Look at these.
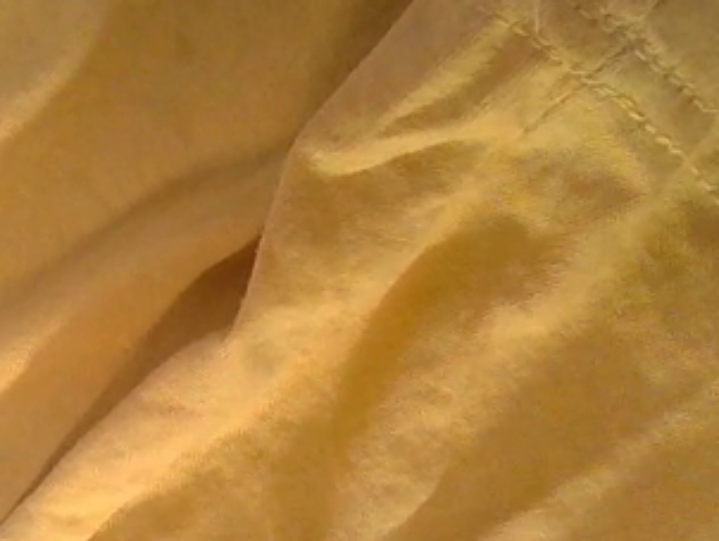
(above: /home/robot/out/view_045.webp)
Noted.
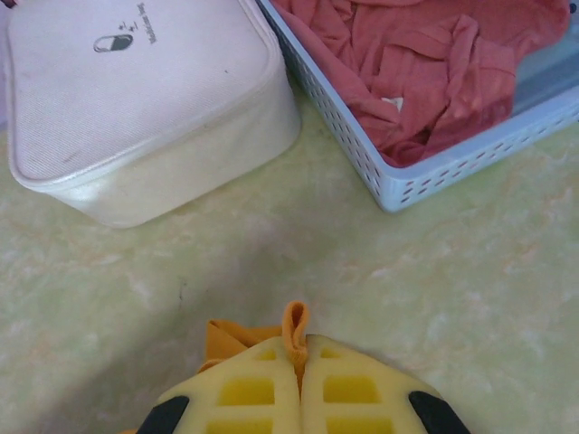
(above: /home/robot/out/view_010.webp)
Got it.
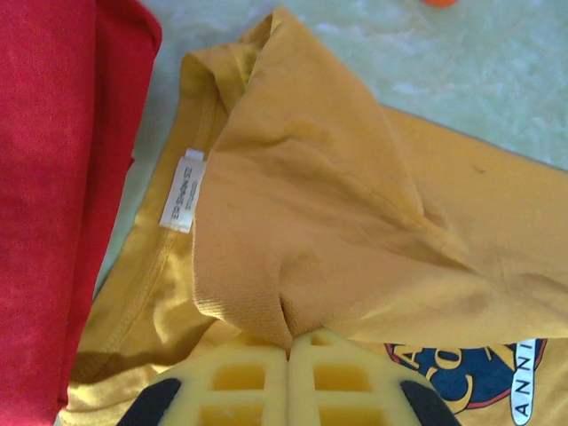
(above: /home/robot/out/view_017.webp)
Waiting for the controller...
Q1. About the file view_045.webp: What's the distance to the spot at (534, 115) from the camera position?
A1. Around 13.5 centimetres

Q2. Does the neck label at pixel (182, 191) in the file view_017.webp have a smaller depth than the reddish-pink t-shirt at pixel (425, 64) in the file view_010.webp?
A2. Yes

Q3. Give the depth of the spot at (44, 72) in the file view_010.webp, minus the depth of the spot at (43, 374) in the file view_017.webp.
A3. 16.9 centimetres

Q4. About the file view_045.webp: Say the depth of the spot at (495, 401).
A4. Around 15.7 centimetres

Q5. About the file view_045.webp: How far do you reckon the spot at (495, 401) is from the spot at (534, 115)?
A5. Around 4.9 centimetres

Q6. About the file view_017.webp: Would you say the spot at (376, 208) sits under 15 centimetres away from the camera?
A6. No

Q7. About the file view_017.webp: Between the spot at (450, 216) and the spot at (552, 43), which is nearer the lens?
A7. The spot at (450, 216)

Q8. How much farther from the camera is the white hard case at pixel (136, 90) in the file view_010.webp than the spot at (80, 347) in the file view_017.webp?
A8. 10.1 centimetres

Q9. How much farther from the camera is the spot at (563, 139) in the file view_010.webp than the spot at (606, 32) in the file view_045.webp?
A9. 15.7 centimetres

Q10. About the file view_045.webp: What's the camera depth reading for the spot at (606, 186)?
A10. Around 14.3 centimetres

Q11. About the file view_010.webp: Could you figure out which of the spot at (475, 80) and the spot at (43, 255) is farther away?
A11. The spot at (43, 255)

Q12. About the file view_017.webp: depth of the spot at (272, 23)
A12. Around 21.1 centimetres

